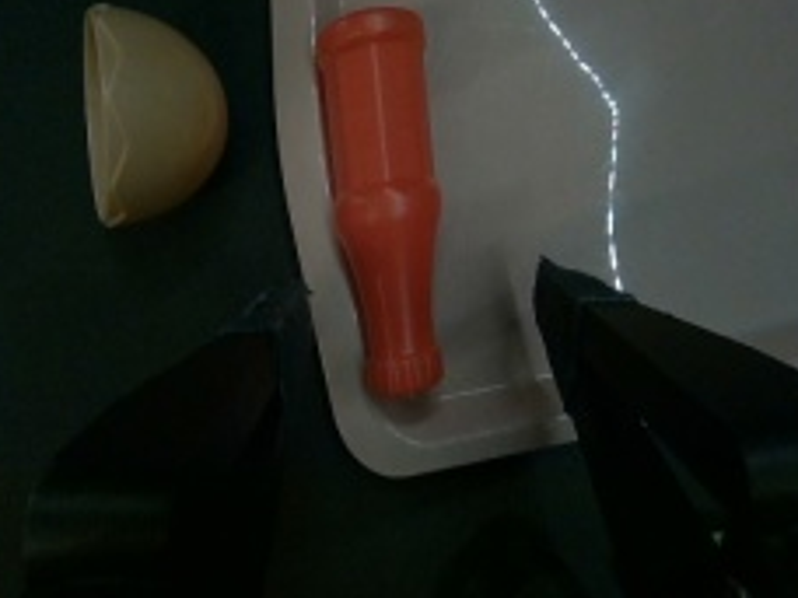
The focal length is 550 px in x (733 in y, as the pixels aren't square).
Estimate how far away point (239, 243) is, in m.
0.166
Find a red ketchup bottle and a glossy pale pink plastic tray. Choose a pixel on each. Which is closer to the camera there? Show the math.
Red ketchup bottle: at (386, 201), depth ≈ 14.5 cm
Glossy pale pink plastic tray: at (631, 1), depth ≈ 17.2 cm
Depths: 14.5 < 17.2
Answer: red ketchup bottle
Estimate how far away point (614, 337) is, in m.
0.103
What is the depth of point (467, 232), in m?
0.167
